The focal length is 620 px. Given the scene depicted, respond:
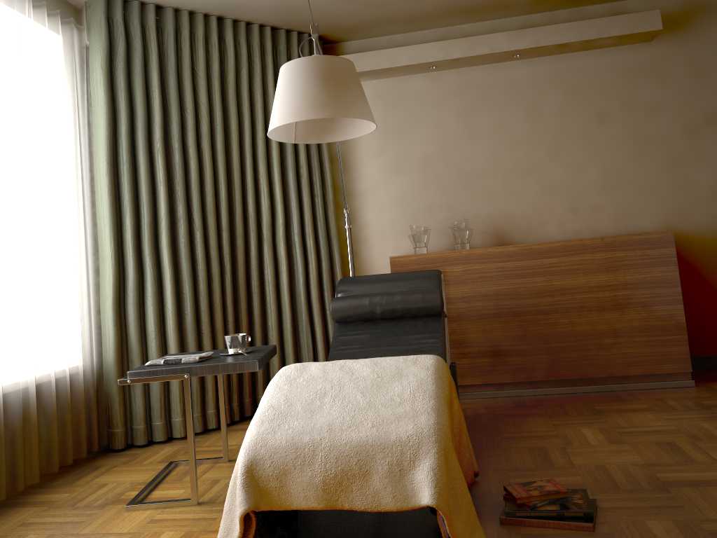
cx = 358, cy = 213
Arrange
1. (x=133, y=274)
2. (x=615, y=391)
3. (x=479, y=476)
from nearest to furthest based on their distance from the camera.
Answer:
(x=479, y=476), (x=133, y=274), (x=615, y=391)

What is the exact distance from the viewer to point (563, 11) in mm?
4237

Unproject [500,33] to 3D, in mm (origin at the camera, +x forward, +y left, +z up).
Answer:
(4063, -932, 1178)

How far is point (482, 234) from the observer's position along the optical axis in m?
4.21

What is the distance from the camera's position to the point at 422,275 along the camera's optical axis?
328 cm

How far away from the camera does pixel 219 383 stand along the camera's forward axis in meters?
2.91

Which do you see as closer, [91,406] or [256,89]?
[91,406]

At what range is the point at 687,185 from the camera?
402 centimetres

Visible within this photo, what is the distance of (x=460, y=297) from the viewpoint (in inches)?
149

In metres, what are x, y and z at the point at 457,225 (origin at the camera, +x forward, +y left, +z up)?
(3.92, -0.63, -0.08)

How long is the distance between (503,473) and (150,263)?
6.90 feet

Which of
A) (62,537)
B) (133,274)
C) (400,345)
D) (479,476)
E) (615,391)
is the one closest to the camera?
(62,537)

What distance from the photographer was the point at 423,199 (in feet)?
14.1

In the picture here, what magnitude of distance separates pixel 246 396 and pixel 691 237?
9.80 feet

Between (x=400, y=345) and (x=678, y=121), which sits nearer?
(x=400, y=345)

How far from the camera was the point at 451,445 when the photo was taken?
5.77 ft

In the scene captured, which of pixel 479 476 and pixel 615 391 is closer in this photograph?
pixel 479 476

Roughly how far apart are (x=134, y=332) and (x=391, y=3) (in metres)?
2.47

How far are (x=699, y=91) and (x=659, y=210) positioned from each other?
82 centimetres

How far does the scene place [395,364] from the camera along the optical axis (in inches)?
83.2

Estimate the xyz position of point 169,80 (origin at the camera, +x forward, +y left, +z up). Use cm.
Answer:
(361, 110, 78)

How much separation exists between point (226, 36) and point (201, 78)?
349mm

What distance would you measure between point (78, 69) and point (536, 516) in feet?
10.0
